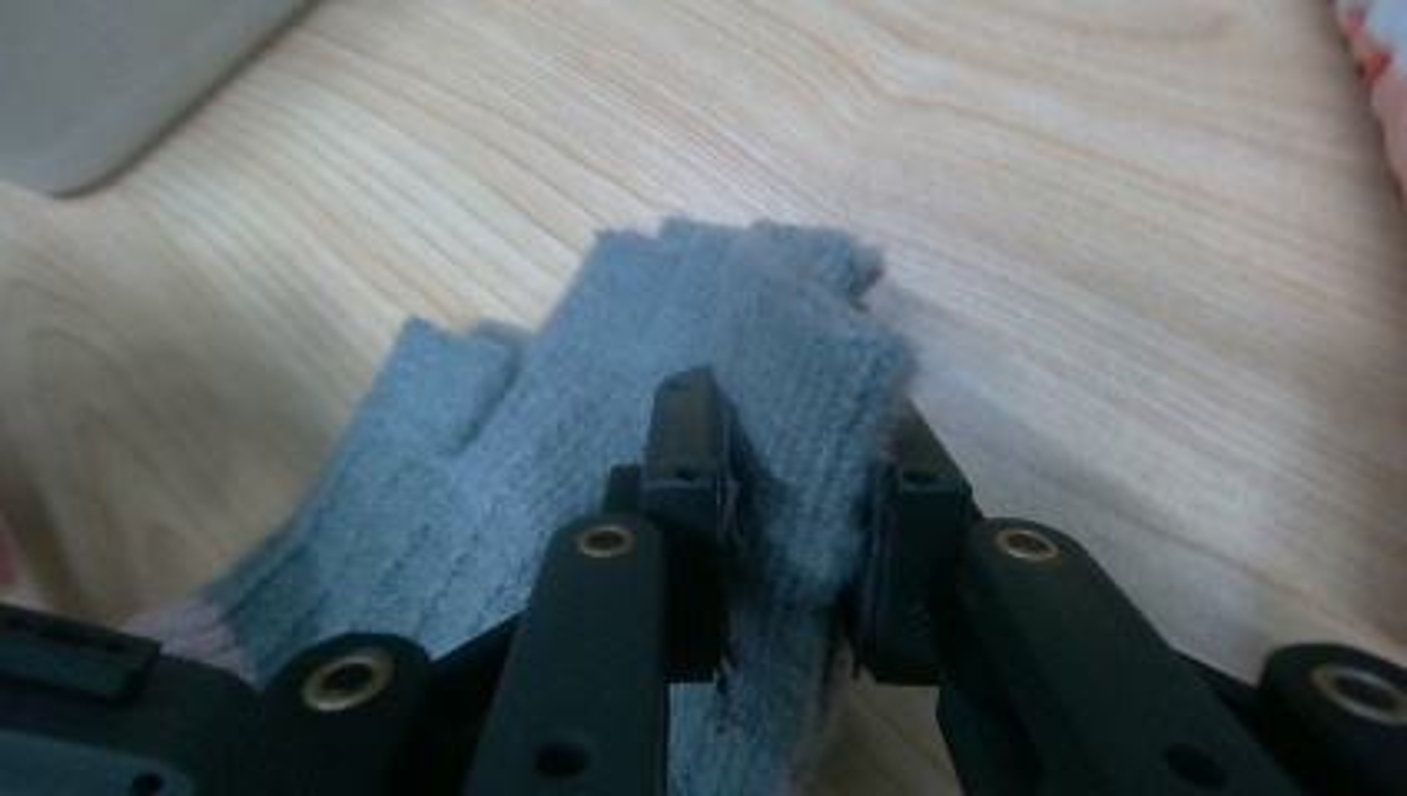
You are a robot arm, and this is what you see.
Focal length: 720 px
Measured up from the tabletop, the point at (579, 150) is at 0.0 cm.
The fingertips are 1.9 cm off the tabletop.
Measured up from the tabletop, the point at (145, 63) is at 1.9 cm.
